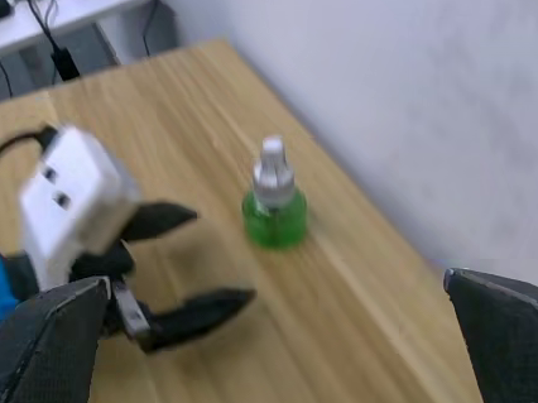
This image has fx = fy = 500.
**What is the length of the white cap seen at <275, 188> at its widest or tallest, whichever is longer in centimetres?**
It's 4.4cm long.

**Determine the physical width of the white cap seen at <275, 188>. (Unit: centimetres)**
Something like 2.4cm.

